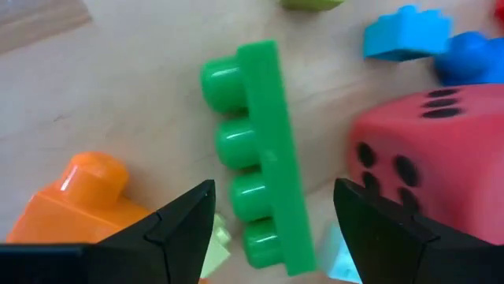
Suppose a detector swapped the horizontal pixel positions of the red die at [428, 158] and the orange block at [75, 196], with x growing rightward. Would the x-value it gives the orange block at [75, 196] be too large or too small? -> Too large.
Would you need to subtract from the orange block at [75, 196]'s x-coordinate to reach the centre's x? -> No.
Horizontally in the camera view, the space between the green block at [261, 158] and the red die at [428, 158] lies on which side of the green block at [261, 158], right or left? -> Right.
